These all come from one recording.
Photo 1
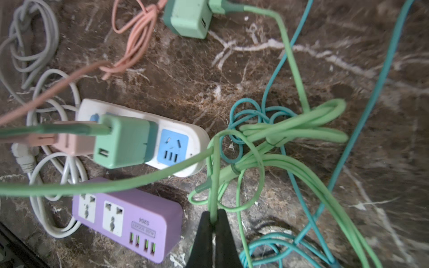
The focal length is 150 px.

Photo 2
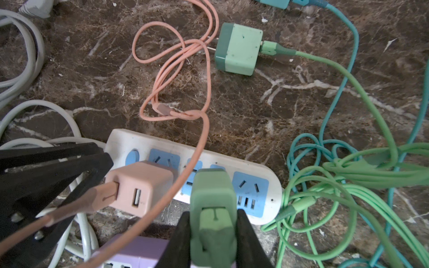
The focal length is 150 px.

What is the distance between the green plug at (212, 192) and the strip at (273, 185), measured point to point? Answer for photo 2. roughly 8.6 centimeters
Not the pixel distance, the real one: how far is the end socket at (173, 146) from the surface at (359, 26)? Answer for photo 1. I get 19.3 centimeters.
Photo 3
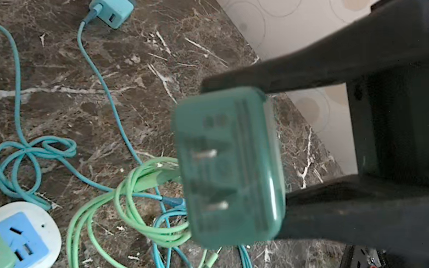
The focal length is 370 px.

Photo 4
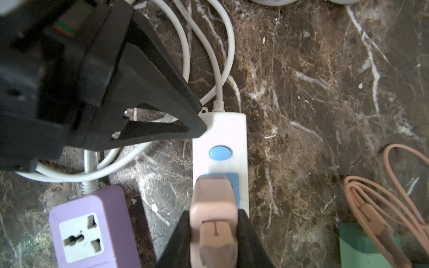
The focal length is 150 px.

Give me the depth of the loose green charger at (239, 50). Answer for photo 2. Somewhere near 15.7 centimeters.
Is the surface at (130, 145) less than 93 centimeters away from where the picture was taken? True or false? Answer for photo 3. true
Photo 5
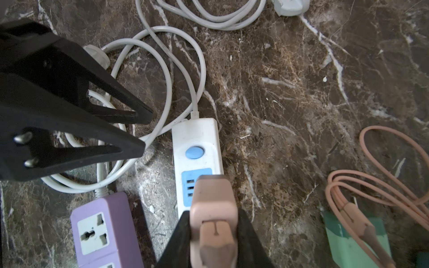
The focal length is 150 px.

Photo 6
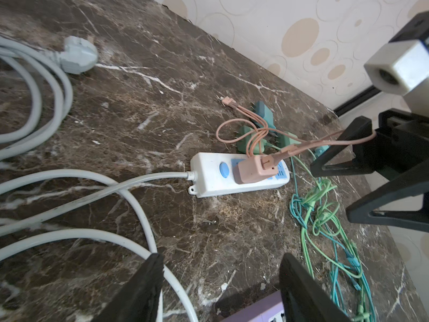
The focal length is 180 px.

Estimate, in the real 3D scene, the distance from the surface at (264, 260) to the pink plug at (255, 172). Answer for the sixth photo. About 12.8 centimeters.
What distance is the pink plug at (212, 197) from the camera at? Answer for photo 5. About 8.4 centimeters from the camera.
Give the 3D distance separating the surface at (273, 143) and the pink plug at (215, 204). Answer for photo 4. ~11.3 centimeters
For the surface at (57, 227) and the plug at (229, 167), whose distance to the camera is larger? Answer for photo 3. The more distant is the surface at (57, 227).
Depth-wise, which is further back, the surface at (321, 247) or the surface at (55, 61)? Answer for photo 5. The farther one is the surface at (321, 247).
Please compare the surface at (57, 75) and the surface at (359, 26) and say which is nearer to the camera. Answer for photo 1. The nearer one is the surface at (359, 26).
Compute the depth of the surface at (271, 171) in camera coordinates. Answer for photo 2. It's roughly 14.5 centimeters from the lens.
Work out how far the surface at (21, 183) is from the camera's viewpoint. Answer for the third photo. 32.3 centimeters from the camera.
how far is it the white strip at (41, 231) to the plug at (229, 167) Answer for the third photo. approx 22.8 centimeters
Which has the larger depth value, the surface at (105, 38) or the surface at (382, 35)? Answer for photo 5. The surface at (105, 38) is the more distant one.
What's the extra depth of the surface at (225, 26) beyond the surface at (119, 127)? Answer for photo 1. 4.8 centimeters behind.
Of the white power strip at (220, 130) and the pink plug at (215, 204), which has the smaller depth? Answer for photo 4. I'd say the pink plug.
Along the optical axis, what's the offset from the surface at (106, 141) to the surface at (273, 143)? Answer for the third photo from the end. 7.7 centimeters farther.
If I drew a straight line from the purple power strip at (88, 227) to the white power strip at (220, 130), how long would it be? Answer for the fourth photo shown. My estimate is 14.1 centimeters.
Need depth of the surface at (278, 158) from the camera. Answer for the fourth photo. It's about 16.7 centimeters away.
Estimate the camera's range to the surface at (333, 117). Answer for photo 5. Maybe 17.9 centimeters.
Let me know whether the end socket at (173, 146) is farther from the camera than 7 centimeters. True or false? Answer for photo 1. true
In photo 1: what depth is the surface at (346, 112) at Roughly 12.8 centimeters from the viewpoint.
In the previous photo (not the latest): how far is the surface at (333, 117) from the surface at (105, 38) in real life It comes to 34.4 centimeters.
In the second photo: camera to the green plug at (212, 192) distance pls I'd estimate 7.9 centimeters.
